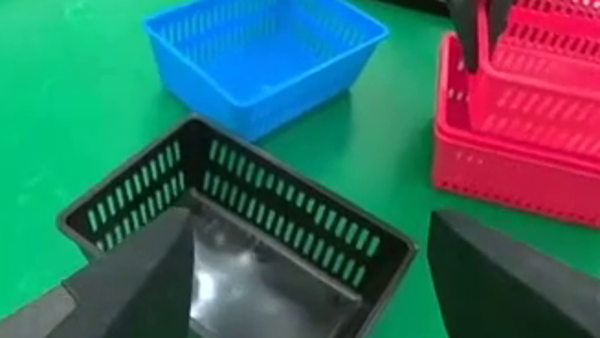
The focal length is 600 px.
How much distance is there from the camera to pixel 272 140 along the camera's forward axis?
0.429 metres

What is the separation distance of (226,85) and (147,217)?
14.4 cm

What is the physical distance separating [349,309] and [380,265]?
0.111 ft

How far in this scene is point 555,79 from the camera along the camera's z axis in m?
0.440

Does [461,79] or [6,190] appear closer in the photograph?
[6,190]

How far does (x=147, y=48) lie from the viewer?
0.477 m

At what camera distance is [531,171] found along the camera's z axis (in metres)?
0.383

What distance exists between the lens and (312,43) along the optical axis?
49.4cm

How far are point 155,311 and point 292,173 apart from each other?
0.257m

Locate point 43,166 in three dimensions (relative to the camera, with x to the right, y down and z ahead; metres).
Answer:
(-0.169, -0.002, 0.378)

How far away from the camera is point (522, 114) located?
35.6 cm

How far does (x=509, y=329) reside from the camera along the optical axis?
8.0 centimetres

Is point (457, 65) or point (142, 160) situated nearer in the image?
point (142, 160)

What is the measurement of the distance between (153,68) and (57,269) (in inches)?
7.48

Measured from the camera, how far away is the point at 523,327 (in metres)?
0.077

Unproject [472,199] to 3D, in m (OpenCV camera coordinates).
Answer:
(0.118, 0.020, 0.423)

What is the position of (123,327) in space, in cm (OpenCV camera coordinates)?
(-2.1, 1.9, 7.0)

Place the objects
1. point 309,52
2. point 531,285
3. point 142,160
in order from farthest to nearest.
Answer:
point 309,52, point 142,160, point 531,285

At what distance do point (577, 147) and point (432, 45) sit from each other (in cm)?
21.1

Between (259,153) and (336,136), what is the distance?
0.369ft

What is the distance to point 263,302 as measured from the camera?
0.341 m

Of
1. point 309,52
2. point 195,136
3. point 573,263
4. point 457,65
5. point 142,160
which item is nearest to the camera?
point 142,160

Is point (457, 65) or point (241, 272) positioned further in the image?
point (457, 65)
